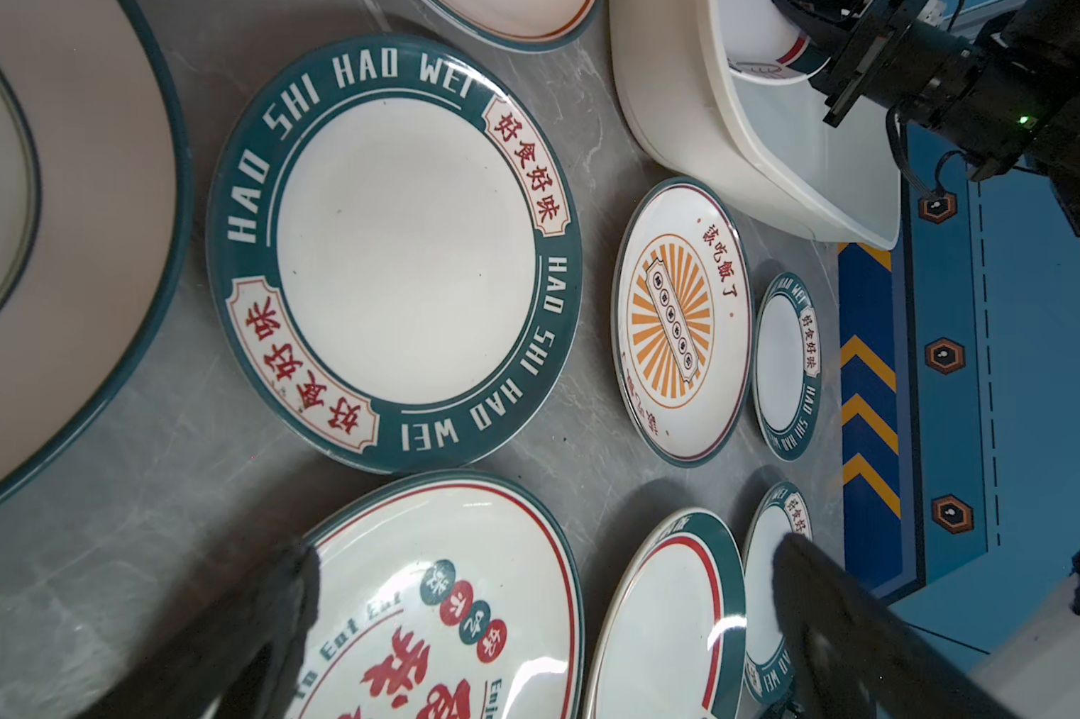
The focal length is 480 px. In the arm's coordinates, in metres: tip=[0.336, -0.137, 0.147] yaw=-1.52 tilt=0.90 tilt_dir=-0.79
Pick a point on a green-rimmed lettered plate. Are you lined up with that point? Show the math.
Green-rimmed lettered plate: at (404, 251)
Where the gripper would land if it went straight down: (325, 459)
Gap right in the picture: about 0.038 m
Gap up in the picture: about 0.080 m
Picture right, in the arm's axes = (cos(yaw), sin(yaw)) = (cos(-1.52), sin(-1.52)) = (0.051, -0.999)
Picture up, in the arm's axes = (-sin(yaw), cos(yaw)) = (0.999, 0.051)
Move = gap right * picture right + gap up * picture up = 0.038 * (0.051, -0.999) + 0.080 * (0.999, 0.051) = (0.082, -0.034) m
New position = tip + move = (0.336, -0.137) + (0.082, -0.034) = (0.418, -0.171) m
Distance to move = sqrt(0.082^2 + (-0.034)^2) = 0.089 m
Lined up (within 0.02 m)? 0.089 >= 0.02, so no
